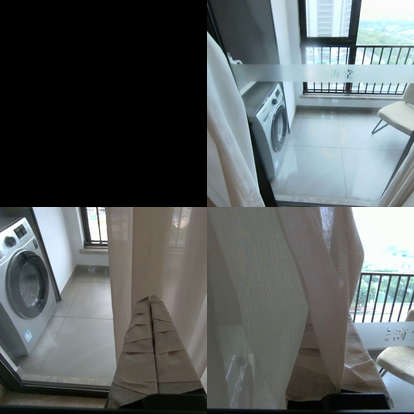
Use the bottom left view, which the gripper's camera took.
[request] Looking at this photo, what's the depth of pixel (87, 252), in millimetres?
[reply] approximately 1946mm
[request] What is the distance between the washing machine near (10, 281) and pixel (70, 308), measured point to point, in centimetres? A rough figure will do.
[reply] approximately 63cm
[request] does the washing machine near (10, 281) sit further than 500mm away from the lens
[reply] yes
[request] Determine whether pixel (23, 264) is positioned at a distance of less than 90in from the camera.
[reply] yes
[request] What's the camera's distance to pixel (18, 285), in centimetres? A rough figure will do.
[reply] approximately 123cm
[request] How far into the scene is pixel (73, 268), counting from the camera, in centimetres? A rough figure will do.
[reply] approximately 203cm
